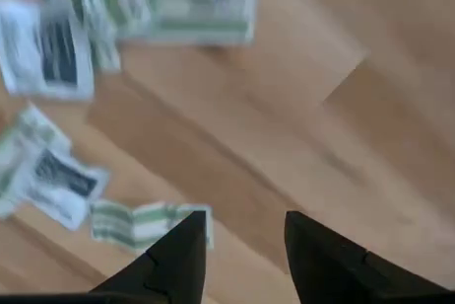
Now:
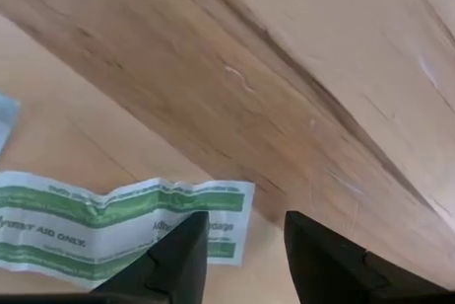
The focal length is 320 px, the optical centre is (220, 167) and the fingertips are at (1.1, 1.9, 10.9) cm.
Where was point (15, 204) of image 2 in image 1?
[105, 213]
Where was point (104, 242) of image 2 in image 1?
[137, 232]
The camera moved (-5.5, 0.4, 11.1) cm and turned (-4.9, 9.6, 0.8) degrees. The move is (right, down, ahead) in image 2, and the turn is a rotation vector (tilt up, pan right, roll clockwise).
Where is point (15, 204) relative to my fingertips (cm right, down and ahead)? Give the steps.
Same point in image 1: (105, 213)
Lens distortion: small
With the camera's turn undone = (105, 213) rotated by (4.9, -9.6, -0.8) degrees = (42, 190)
Disparity in x = 42 - 15 = 27 px
Pixels from centre = 42 - 220 = -178 px
Depth = (focal length * move right - pixels from centre * move ahead) / disparity = (320 * (-5.5) - (-178) * 11.1) / 27 = (-1760 - (-1975.8)) / 27 = 215.8 / 27 = 8.0 cm
Right of the camera = (x - centre x) * depth / focal length = (15 - 220) * 8.0 / 320 = -5.1 cm
Down from the camera = (y - centre y) * depth / focal length = (204 - 167) * 8.0 / 320 = 0.9 cm
From the fingertips = (right, down, depth) - fingertips = (-5.1, 0.9, 8.0) - (1.1, 1.9, 10.9) = (-6.2, -1.0, -2.9) cm
Between the fingers? no
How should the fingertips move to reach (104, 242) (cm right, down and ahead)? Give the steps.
Same point in image 1: (137, 232)
Lens distortion: small
With the camera's turn undone = (137, 232) rotated by (4.9, -9.6, -0.8) degrees = (79, 208)
Disparity in y = 208 - 242 = -34 px
Pixels from centre = 208 - 167 = 41 px
Depth = (focal length * move down - pixels from centre * move ahead) / disparity = (320 * 0.4 - 41 * 11.1) / (-34) = (128 - 455.1) / (-34) = -327.1 / (-34) = 9.6 cm
Right of the camera = (x - centre x) * depth / focal length = (104 - 220) * 9.6 / 320 = -3.5 cm
Down from the camera = (y - centre y) * depth / focal length = (242 - 167) * 9.6 / 320 = 2.2 cm
From the fingertips = (right, down, depth) - fingertips = (-3.5, 2.2, 9.6) - (1.1, 1.9, 10.9) = (-4.6, 0.3, -1.3) cm
Between the fingers? maybe
